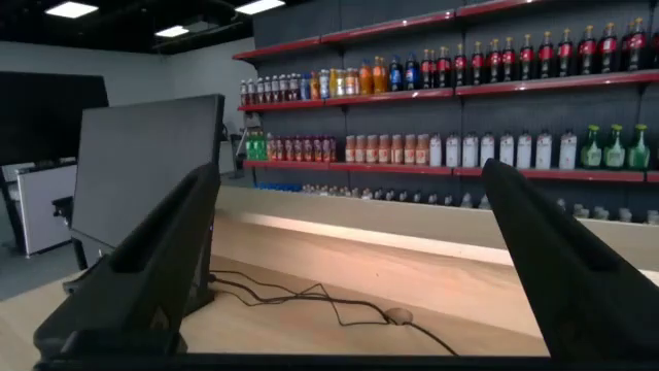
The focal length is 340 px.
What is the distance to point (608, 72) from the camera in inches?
55.24

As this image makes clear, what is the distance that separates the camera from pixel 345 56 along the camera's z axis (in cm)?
205.7

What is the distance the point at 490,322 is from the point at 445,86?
5.030 ft

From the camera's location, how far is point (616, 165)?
4.640 feet

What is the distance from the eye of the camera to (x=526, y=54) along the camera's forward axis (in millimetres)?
1542

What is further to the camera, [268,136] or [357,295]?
[268,136]

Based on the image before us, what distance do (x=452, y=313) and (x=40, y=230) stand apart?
1152 mm

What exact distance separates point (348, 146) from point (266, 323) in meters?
1.601

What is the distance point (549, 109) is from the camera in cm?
165.2

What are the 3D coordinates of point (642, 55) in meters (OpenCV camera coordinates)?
(1.296, -0.540, 1.357)

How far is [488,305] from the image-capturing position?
46.2 cm

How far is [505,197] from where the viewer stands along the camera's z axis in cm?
11.1

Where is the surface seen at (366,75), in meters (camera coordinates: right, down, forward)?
(0.231, -0.630, 1.902)

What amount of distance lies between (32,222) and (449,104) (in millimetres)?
1892

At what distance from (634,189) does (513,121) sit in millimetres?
593

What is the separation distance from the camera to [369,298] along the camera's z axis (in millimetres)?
558

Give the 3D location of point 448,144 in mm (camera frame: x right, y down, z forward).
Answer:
(668, -228, 1818)

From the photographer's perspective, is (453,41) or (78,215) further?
(453,41)

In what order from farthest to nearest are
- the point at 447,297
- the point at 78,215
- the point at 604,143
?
1. the point at 604,143
2. the point at 78,215
3. the point at 447,297

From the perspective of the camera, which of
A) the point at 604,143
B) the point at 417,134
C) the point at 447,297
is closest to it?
the point at 447,297

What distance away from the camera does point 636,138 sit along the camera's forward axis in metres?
1.378

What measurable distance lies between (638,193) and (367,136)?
1362 mm
